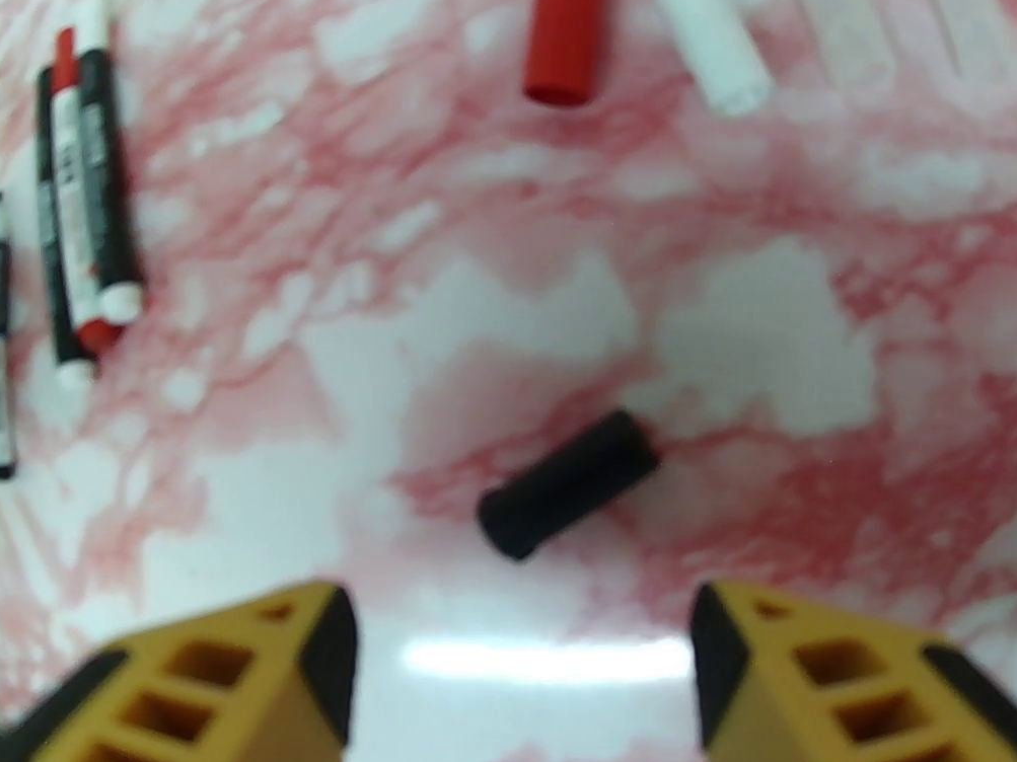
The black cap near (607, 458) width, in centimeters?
1.4 cm
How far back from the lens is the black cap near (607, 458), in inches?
5.1 in
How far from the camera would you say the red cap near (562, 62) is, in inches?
5.5 in
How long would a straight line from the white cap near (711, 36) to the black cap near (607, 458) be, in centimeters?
8.8 cm
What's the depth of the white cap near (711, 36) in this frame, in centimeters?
12.9 cm
